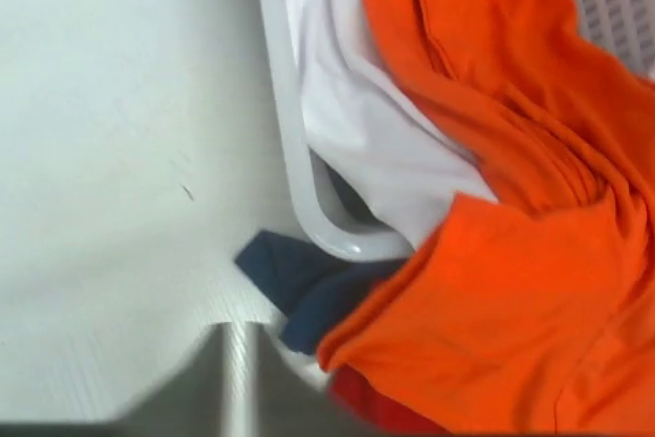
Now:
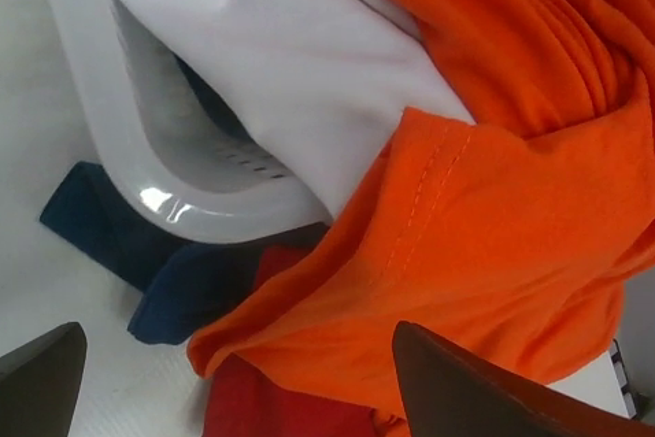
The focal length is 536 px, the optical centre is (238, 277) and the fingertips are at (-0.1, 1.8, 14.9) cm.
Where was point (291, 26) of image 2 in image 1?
[400, 155]
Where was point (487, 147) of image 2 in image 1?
[502, 215]
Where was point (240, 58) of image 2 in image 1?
[369, 170]
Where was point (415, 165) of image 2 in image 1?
[461, 222]
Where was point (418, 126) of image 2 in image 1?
[462, 202]
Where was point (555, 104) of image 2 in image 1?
[551, 199]
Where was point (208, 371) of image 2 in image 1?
[331, 365]
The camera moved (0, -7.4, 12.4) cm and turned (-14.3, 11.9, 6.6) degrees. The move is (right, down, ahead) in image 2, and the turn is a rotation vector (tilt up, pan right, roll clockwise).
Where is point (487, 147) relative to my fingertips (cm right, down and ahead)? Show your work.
Match in image 1: (502, 215)
Lens distortion: small
Without the rotation = (502, 215) rotated by (14.3, -11.9, -6.6) degrees = (371, 58)
Parallax in x = 371 − 487 = -116 px
Pixels from centre = 371 − 238 = 133 px
Depth = (focal length × move right − pixels from centre × move ahead) / parallax = (536 × 0 − 133 × 12.4) / (-116) = (0 − 1649.2) / (-116) = -1649.2 / (-116) = 14.2 cm
Right of the camera = (x − centre x) × depth / focal length = (487 − 238) × 14.2 / 536 = 6.6 cm
Down from the camera = (y − centre y) × depth / focal length = (147 − 277) × 14.2 / 536 = -3.4 cm
From the fingertips = (right, down, depth) − fingertips = (6.6, -3.4, 14.2) − (-0.1, 1.8, 14.9) = (6.7, -5.2, -0.7) cm
Between the fingers? no
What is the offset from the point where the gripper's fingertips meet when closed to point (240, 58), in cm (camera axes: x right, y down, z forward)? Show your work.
Match in image 1: (369, 170)
Lens distortion: small
Without the rotation = (369, 170) rotated by (14.3, -11.9, -6.6) degrees = (239, 16)
Parallax in y = 16 − 58 = -42 px
Pixels from centre = 16 − 277 = -261 px
Depth = (focal length × move down − pixels from centre × move ahead) / parallax = (536 × (-7.4) − (-261) × 12.4) / (-42) = (-3966.4 − (-3236.4)) / (-42) = -730 / (-42) = 17.4 cm
Right of the camera = (x − centre x) × depth / focal length = (240 − 238) × 17.4 / 536 = 0.1 cm
Down from the camera = (y − centre y) × depth / focal length = (58 − 277) × 17.4 / 536 = -7.1 cm
From the fingertips = (right, down, depth) − fingertips = (0.1, -7.1, 17.4) − (-0.1, 1.8, 14.9) = (0.2, -8.9, 2.5) cm
Between the fingers? no
